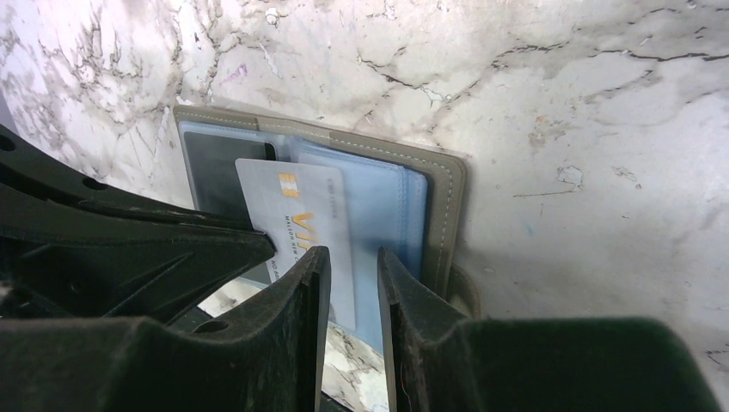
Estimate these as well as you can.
Checking the surface at [360, 194] against the surface at [267, 178], the farther from the camera turns out to be the surface at [267, 178].
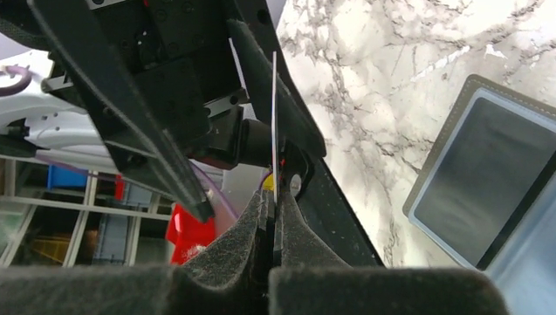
Checking the surface at [375, 23] against the surface at [60, 236], the farther from the camera turns out to be the surface at [60, 236].
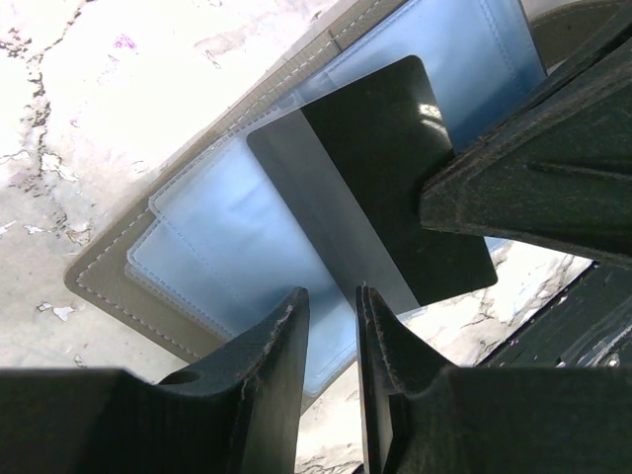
Checking the surface at [391, 79] against the surface at [607, 399], the farther from the camera turns out to be the surface at [391, 79].
